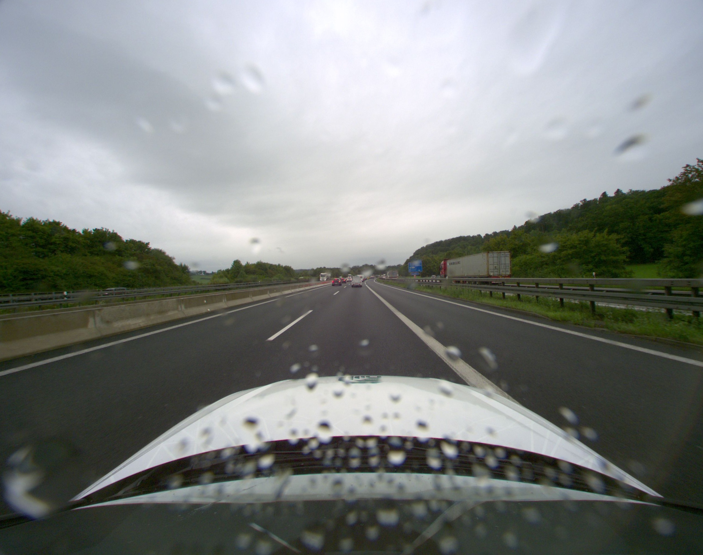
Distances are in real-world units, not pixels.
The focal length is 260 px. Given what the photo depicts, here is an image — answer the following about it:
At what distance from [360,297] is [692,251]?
953 inches

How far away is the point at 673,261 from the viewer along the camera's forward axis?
2104 cm

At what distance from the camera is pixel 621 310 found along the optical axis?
8.54 meters

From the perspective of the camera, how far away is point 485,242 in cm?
5410

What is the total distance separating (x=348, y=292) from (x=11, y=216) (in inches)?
2218

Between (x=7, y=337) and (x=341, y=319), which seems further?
(x=341, y=319)

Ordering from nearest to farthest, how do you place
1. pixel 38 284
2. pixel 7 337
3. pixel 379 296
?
pixel 7 337, pixel 379 296, pixel 38 284

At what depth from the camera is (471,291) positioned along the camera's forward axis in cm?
1641

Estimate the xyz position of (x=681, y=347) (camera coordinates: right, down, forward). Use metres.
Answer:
(6.70, 1.46, 5.43)

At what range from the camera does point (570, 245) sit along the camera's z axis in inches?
1258

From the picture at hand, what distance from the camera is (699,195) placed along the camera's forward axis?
61.8 feet

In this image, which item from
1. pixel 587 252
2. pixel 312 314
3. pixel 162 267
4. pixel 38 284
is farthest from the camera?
pixel 162 267

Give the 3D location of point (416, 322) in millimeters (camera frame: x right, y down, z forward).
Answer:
(2010, 1539, 8781)

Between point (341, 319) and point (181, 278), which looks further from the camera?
point (181, 278)

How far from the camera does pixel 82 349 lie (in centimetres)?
603

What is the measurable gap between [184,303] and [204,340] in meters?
5.58

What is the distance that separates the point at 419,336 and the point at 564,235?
37.0 metres

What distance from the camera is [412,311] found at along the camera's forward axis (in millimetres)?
11698

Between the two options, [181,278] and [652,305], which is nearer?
[652,305]

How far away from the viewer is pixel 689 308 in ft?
20.1

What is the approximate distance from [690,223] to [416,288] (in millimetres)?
21636

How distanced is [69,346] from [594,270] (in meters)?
40.8

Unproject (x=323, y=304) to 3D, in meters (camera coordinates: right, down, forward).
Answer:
(-1.91, 1.64, 15.50)
